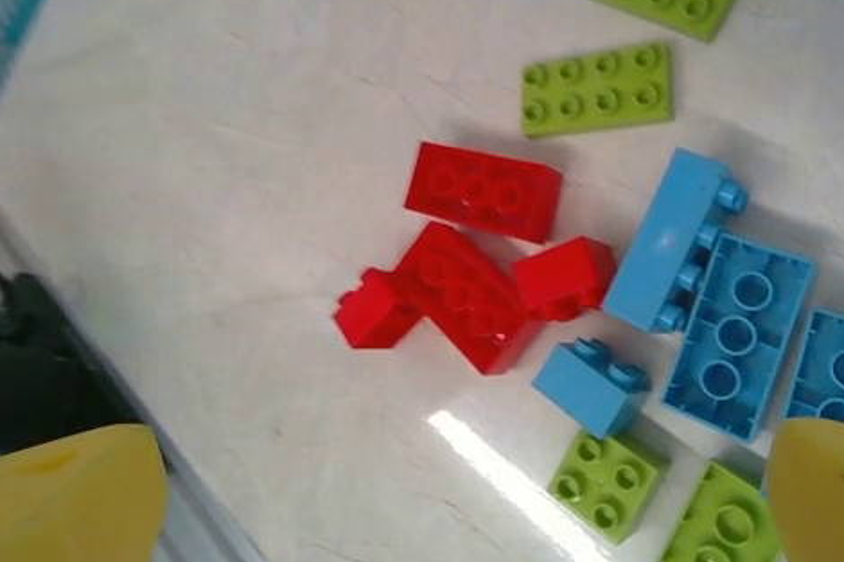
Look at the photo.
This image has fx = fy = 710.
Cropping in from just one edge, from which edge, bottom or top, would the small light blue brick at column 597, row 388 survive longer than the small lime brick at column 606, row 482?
bottom
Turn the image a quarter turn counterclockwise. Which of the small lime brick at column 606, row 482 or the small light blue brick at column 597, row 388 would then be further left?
the small light blue brick
